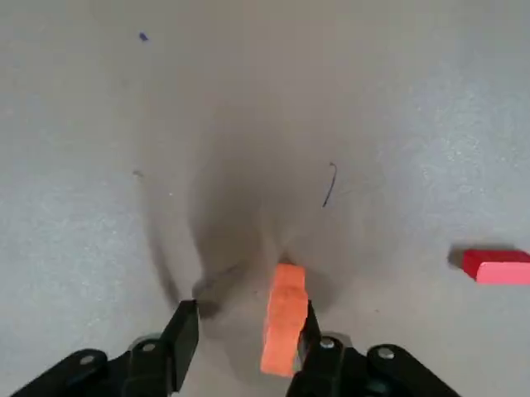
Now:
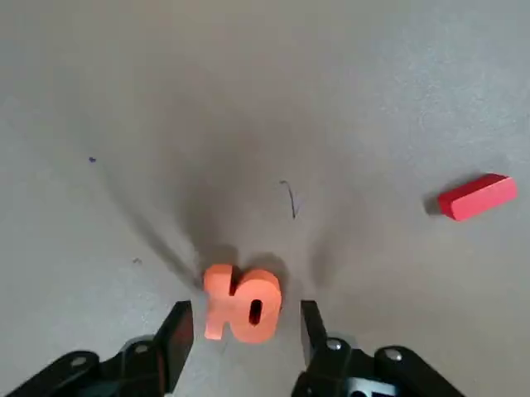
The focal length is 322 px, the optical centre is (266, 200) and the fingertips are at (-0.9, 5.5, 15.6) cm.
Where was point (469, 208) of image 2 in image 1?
[495, 274]
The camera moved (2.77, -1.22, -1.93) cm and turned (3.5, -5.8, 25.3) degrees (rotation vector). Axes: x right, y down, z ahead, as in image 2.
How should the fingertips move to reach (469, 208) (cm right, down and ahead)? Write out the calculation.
Match in image 1: (495, 274)
Lens distortion: small
Corrected for the turn = (495, 274) rotated by (-3.5, 5.8, -25.3) degrees = (565, 179)
Disparity in x = 565 - 469 = 96 px
Pixels from centre = 565 - 266 = 299 px
Depth = (focal length · move right - pixels from centre · move ahead) / disparity = (322 · 2.77 - 299 · (-1.93)) / 96 = (891.94 - (-577.07)) / 96 = 1469.01 / 96 = 15.3 cm
Right of the camera ≈ 9.8 cm
Down from the camera ≈ 0.4 cm
From the fingertips = (right, down, depth) - fingertips = (9.8, 0.4, 15.3) - (-0.9, 5.5, 15.6) = (10.7, -5.1, -0.3) cm
Between the fingers? no
